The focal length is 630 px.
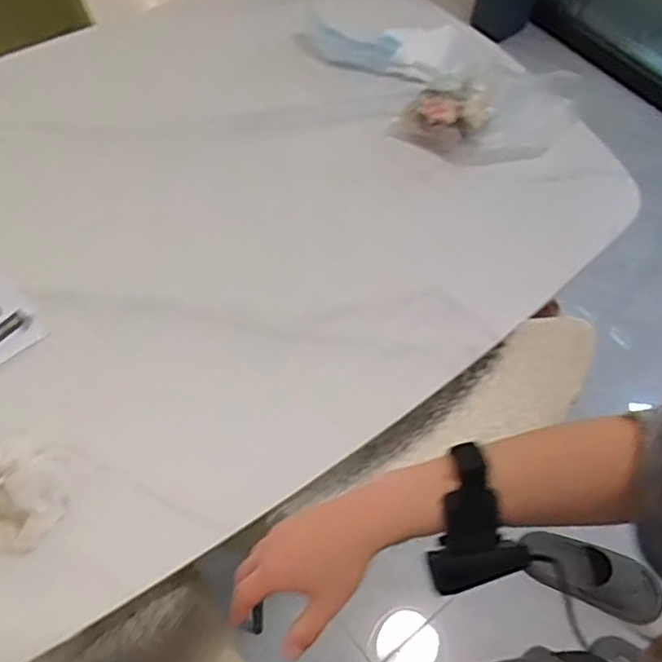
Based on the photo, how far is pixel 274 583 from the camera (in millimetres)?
447

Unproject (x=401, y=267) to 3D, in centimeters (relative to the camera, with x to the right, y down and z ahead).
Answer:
(8.6, -7.7, 80.1)

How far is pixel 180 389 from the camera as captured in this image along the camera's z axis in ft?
2.449

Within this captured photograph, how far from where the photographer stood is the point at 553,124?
0.960m

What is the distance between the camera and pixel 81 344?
0.714 m

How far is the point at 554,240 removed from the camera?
1.094 m

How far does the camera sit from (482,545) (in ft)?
1.485

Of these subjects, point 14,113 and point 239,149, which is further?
point 239,149

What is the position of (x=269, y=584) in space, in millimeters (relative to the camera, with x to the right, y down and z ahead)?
(-45, 185, 448)

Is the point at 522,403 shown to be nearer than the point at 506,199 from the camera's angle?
Yes

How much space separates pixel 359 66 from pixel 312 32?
93 mm

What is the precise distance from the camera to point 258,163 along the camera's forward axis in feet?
3.845

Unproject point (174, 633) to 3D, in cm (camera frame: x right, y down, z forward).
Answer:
(-18.8, 36.2, 72.3)

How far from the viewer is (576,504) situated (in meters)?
0.430

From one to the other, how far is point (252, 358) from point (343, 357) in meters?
0.111

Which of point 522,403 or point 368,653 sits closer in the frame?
point 522,403

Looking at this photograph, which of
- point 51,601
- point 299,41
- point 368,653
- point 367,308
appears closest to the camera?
point 51,601

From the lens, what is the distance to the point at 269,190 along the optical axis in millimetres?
1206

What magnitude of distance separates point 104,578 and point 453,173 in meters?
0.738

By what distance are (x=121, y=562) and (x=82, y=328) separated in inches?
10.77

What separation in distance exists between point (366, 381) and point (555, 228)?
1.614 feet

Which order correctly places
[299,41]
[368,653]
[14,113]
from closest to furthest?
1. [14,113]
2. [299,41]
3. [368,653]
